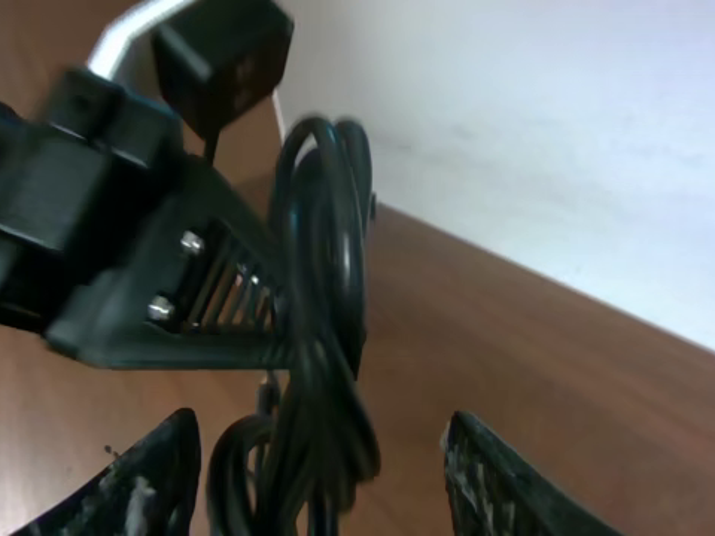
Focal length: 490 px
Prompt: Tell me how far into the scene pixel (x=627, y=142) sits, measured from the camera.
Response: Maybe 512 mm.

Prompt: Tell me how far into the scene pixel (x=365, y=503) sits, measured from the camera.
Response: Maybe 429 mm.

Prompt: Tell me how far into the scene pixel (x=304, y=82) sits, measured from the camera.
Response: Maybe 934 mm.

Prompt: Tell me how far into the scene pixel (x=682, y=456) sits, measured from the camera.
Response: Maybe 443 mm.

